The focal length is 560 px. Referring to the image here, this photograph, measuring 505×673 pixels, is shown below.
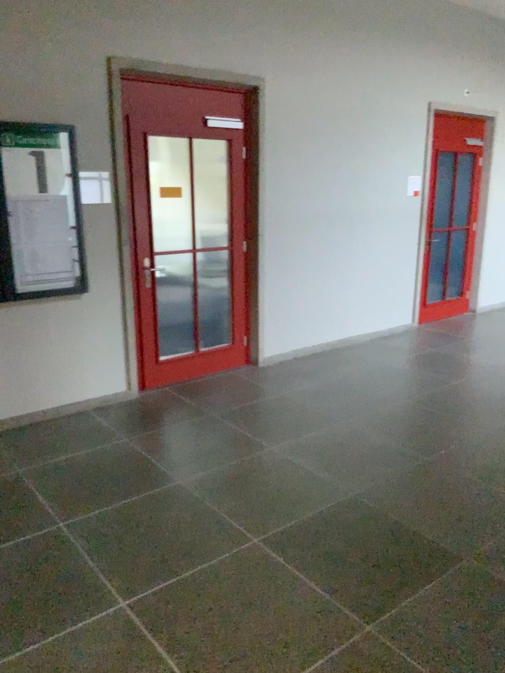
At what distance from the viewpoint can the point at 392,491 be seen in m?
3.08

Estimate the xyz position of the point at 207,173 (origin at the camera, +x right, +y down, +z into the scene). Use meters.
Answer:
(-0.36, -1.29, 4.66)

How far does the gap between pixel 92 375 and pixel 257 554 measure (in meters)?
2.21

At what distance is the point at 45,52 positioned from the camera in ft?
11.8

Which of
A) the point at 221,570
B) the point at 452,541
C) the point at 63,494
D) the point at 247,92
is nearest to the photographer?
the point at 221,570

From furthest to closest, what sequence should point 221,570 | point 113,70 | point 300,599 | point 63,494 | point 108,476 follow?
point 113,70 → point 108,476 → point 63,494 → point 221,570 → point 300,599

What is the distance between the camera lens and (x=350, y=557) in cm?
253

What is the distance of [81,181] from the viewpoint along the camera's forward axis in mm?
3900

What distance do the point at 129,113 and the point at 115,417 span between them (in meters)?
2.20

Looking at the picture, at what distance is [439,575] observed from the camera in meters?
2.42

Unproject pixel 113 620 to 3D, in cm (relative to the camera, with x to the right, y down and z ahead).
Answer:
(-53, 112, 216)

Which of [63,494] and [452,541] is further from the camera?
[63,494]

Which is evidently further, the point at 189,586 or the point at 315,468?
the point at 315,468

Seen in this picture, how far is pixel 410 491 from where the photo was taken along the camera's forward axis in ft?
10.1

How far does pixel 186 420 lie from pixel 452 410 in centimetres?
196

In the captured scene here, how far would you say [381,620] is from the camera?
216 centimetres

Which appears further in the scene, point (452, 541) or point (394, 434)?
point (394, 434)

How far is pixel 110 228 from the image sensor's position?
4.12 metres

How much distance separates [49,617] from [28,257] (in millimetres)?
2342

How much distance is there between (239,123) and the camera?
4.64 m

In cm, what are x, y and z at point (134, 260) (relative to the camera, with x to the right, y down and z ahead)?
(-90, -53, 434)

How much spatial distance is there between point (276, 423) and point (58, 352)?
5.39 ft

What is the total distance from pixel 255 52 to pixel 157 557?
3.86 m
